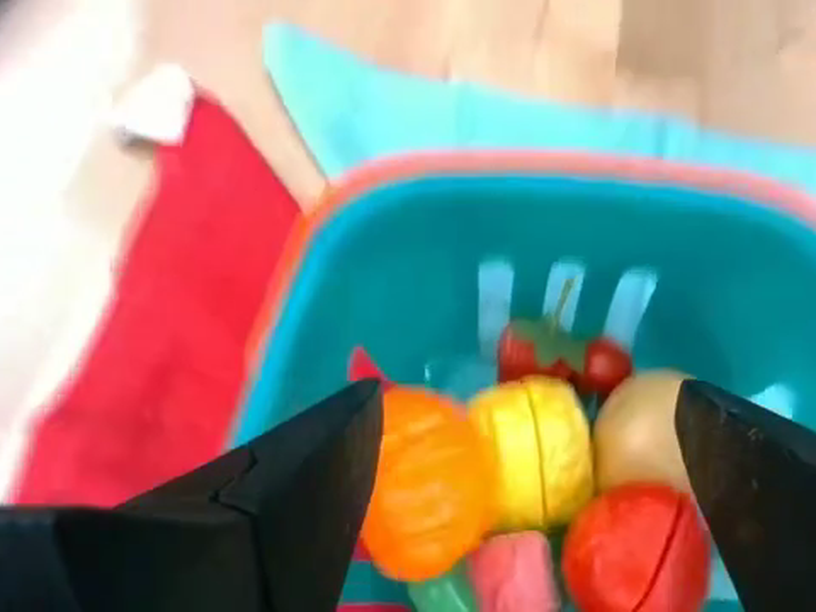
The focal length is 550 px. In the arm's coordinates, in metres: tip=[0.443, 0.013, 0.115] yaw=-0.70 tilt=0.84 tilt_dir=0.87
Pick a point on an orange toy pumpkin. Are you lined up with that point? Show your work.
Orange toy pumpkin: at (432, 500)
Spot straight below the gripper: (518, 483)
Gap right in the image ≈ -0.025 m
Gap up in the image ≈ -0.009 m
Image right, in the arm's axes = (cos(yaw), sin(yaw)) = (cos(-0.70), sin(-0.70)) = (0.765, -0.644)
Image up, in the arm's axes = (-sin(yaw), cos(yaw)) = (0.644, 0.765)
Move = gap right · image right + gap up · image up = -0.025 · (0.765, -0.644) + (-0.009) · (0.644, 0.765) = (-0.025, 0.009) m
New position = tip + move = (0.443, 0.013) + (-0.025, 0.009) = (0.418, 0.022) m
Length of the move = √((-0.025)² + 0.009²) = 0.027 m
Lined up (within 0.02 m)? 0.027 ≥ 0.02, so no
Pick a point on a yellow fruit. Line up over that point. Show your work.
Yellow fruit: at (526, 415)
Spot straight below the gripper: (518, 483)
Gap right in the image ≈ 0.003 m
Gap up in the image ≈ 0.022 m
Image right, in the arm's axes = (cos(yaw), sin(yaw)) = (cos(-0.70), sin(-0.70)) = (0.765, -0.644)
Image up, in the arm's axes = (-sin(yaw), cos(yaw)) = (0.644, 0.765)
Move = gap right · image right + gap up · image up = 0.003 · (0.765, -0.644) + 0.022 · (0.644, 0.765) = (0.016, 0.015) m
New position = tip + move = (0.443, 0.013) + (0.016, 0.015) = (0.459, 0.028) m
Length of the move = √(0.016² + 0.015²) = 0.022 m
Lined up to begin with (within 0.02 m)? 0.022 ≥ 0.02, so no
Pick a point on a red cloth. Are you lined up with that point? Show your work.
Red cloth: at (136, 422)
Spot straight below the gripper: (518, 483)
Gap right in the image ≈ -0.155 m
Gap up in the image ≈ 0.032 m
Image right, in the arm's axes = (cos(yaw), sin(yaw)) = (cos(-0.70), sin(-0.70)) = (0.765, -0.644)
Image up, in the arm's axes = (-sin(yaw), cos(yaw)) = (0.644, 0.765)
Move = gap right · image right + gap up · image up = -0.155 · (0.765, -0.644) + 0.032 · (0.644, 0.765) = (-0.098, 0.124) m
New position = tip + move = (0.443, 0.013) + (-0.098, 0.124) = (0.345, 0.137) m
Length of the move = √((-0.098)² + 0.124²) = 0.158 m
Lined up (within 0.02 m)? 0.158 ≥ 0.02, so no
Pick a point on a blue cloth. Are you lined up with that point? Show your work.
Blue cloth: at (371, 113)
Spot straight below the gripper: (518, 483)
Gap right in the image ≈ -0.073 m
Gap up in the image ≈ 0.205 m
Image right, in the arm's axes = (cos(yaw), sin(yaw)) = (cos(-0.70), sin(-0.70)) = (0.765, -0.644)
Image up, in the arm's axes = (-sin(yaw), cos(yaw)) = (0.644, 0.765)
Move = gap right · image right + gap up · image up = -0.073 · (0.765, -0.644) + 0.205 · (0.644, 0.765) = (0.076, 0.204) m
New position = tip + move = (0.443, 0.013) + (0.076, 0.204) = (0.519, 0.217) m
Length of the move = √(0.076² + 0.204²) = 0.218 m
Lined up (within 0.02 m)? 0.218 ≥ 0.02, so no
